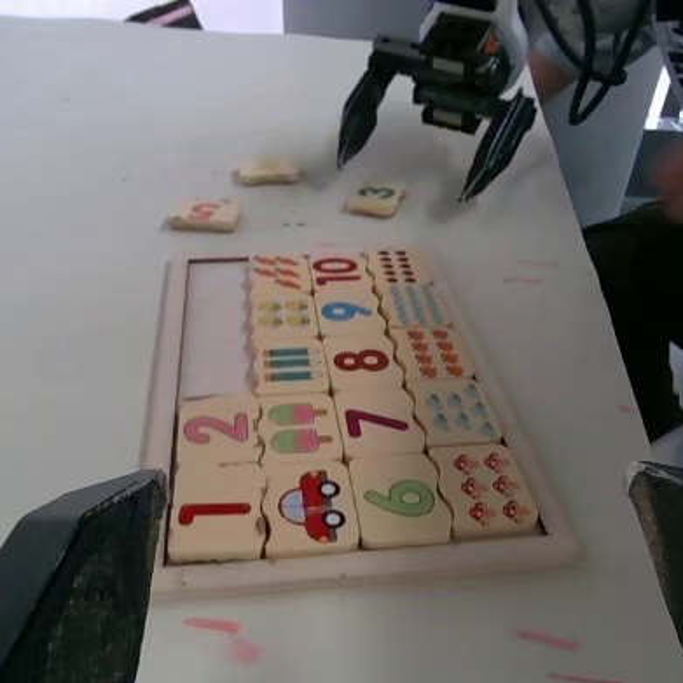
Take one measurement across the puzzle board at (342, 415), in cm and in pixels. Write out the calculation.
True span ≈ 13.3 cm
Endpoints: (145, 430), (509, 404)
Span in the image = √((509 - 145)² + (430 - 404)²) = 365 px
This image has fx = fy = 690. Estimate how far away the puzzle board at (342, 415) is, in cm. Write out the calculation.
Distance = focal length × true span / span in the image = 690 × 13.3 / 365 = 25.1 cm
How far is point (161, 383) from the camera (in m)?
0.261
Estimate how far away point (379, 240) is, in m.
0.364
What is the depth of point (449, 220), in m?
0.386
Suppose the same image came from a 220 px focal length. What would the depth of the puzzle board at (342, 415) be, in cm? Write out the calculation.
Distance = focal length × true span / span in the image = 220 × 13.3 / 365 = 8.0 cm
